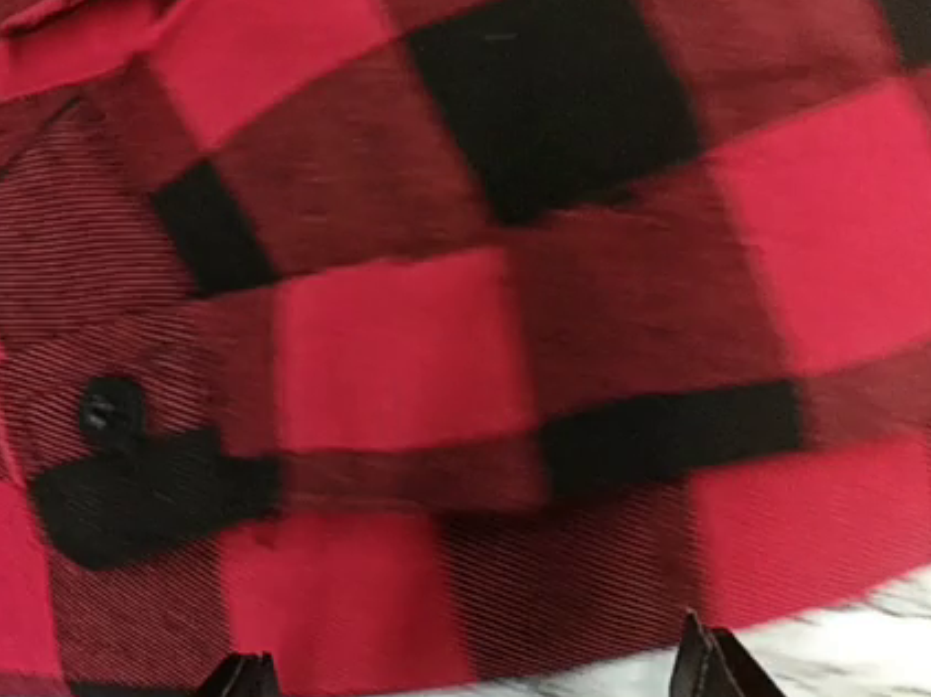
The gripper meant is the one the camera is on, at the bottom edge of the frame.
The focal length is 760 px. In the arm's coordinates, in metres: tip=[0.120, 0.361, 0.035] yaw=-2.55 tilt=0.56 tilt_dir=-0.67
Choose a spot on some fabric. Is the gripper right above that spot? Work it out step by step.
Fabric: at (396, 234)
Spot straight below the gripper: (478, 638)
Gap right in the image ~ -0.012 m
Gap up in the image ~ 0.063 m
Image right, in the arm's axes = (cos(yaw), sin(yaw)) = (cos(-2.55), sin(-2.55)) = (-0.830, -0.558)
Image up, in the arm's axes = (-sin(yaw), cos(yaw)) = (0.558, -0.830)
Move = gap right * image right + gap up * image up = -0.012 * (-0.830, -0.558) + 0.063 * (0.558, -0.830) = (0.045, -0.046) m
Goal = tip + move = (0.120, 0.361) + (0.045, -0.046) = (0.165, 0.315) m
Length of the move = sqrt(0.045**2 + (-0.046)**2) = 0.064 m
Lined up (within 0.02 m)? 0.064 >= 0.02, so no
